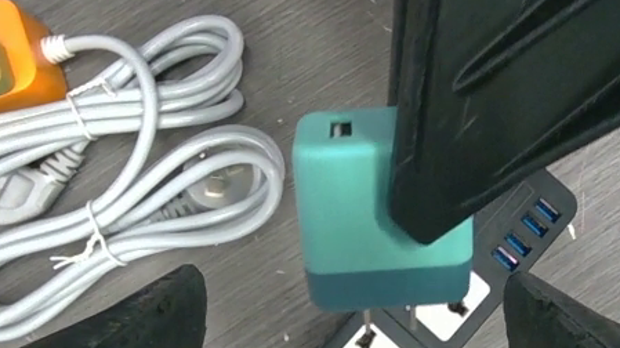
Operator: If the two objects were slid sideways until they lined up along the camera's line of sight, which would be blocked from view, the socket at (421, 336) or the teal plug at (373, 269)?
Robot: the socket
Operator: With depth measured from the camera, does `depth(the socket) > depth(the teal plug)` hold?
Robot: yes
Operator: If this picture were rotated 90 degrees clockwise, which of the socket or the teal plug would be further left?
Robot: the socket
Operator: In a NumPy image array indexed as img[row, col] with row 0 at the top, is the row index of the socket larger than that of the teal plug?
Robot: yes
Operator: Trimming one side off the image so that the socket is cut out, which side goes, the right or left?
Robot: right
